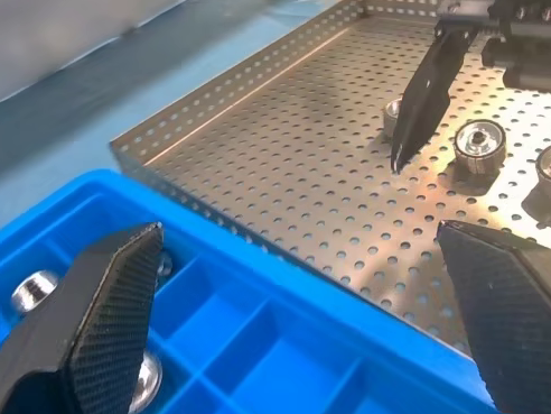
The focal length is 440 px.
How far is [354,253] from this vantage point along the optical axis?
28.5 cm

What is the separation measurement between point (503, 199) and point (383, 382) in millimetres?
170

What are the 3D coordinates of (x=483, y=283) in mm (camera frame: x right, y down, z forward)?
(41, 15, 87)

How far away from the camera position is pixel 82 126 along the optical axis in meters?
0.498

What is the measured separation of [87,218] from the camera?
0.307 m

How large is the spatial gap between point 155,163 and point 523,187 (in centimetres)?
30.5

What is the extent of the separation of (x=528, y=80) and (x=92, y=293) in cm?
22.5

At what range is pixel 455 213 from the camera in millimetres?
294

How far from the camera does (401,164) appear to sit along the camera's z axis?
0.912ft

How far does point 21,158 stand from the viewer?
0.470 m

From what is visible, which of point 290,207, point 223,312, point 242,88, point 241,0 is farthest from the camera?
point 241,0

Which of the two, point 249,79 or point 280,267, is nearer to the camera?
point 280,267

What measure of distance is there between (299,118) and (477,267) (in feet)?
1.136

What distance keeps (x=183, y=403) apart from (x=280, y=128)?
0.903 ft

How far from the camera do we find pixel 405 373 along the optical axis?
0.178 m

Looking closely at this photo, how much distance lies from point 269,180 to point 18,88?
0.472 m

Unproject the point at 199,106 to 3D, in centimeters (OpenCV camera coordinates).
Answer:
(-7.7, -10.3, 43.9)

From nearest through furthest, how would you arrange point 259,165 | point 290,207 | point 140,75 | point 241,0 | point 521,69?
point 521,69 → point 290,207 → point 259,165 → point 140,75 → point 241,0

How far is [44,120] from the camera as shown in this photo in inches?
20.90

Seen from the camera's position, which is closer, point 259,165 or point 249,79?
point 259,165

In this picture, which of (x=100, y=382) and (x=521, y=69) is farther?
(x=521, y=69)

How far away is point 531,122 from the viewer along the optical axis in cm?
35.0

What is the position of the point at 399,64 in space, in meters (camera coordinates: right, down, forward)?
(0.130, -0.151, 0.461)
